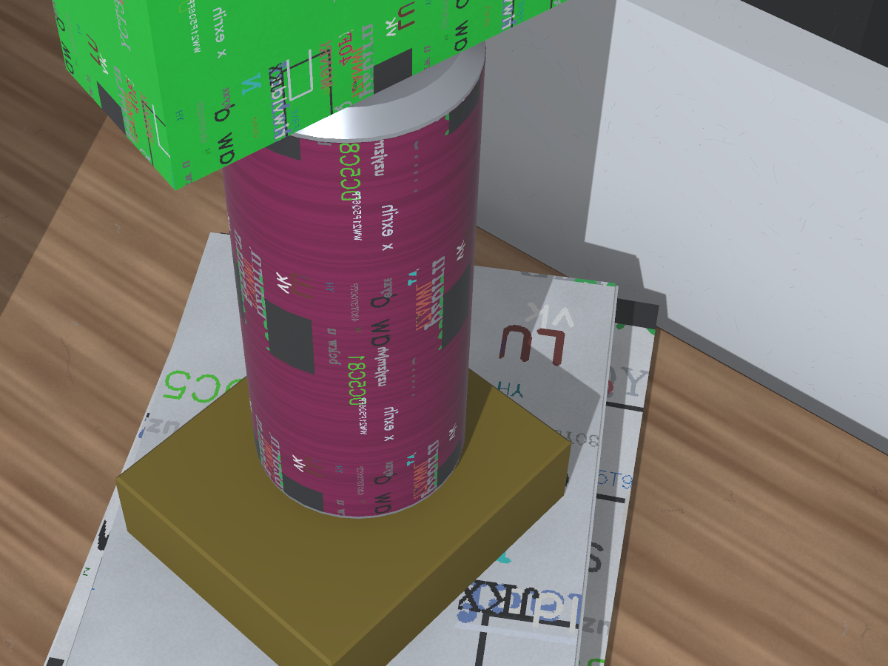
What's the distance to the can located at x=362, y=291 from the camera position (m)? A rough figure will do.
0.32 m.
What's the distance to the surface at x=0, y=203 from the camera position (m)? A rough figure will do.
0.54 m.
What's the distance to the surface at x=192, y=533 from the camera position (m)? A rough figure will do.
0.39 m.
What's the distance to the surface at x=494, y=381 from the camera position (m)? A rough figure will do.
0.45 m.
